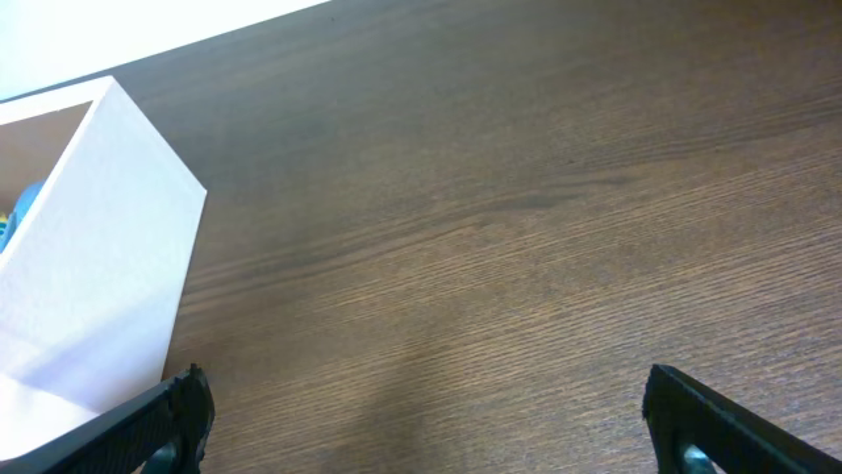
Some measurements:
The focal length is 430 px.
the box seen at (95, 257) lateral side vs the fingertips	left
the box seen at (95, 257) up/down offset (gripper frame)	down 3 centimetres
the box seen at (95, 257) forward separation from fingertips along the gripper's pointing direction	12 centimetres
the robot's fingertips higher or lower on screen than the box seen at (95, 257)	lower
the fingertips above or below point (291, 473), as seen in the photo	above
